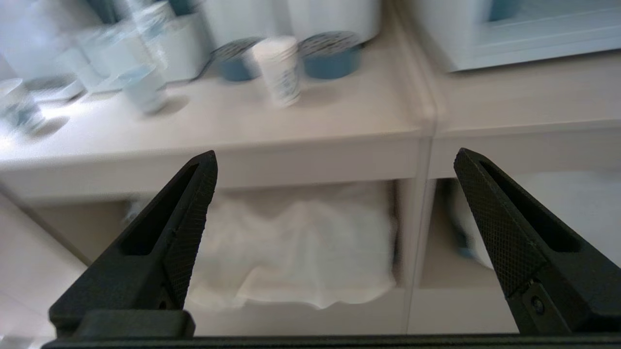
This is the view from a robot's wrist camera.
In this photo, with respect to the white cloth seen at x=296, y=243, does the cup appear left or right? Left
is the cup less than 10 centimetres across Yes
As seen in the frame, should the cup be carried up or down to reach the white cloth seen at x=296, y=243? Down
